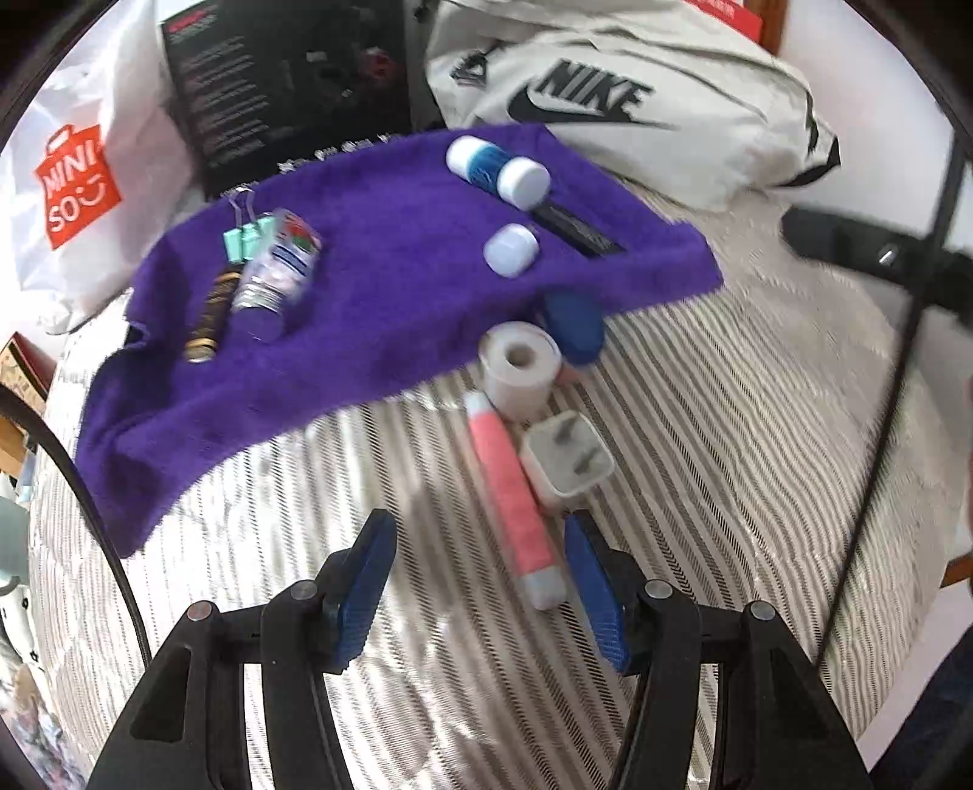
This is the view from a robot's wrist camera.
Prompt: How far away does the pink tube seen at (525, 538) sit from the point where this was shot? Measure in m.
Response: The depth is 0.122 m.

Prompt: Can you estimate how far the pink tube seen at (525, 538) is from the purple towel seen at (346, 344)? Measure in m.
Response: Approximately 0.096 m.

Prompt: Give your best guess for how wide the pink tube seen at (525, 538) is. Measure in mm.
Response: My estimate is 13 mm.

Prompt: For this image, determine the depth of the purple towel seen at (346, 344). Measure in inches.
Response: I'd estimate 5.2 in.

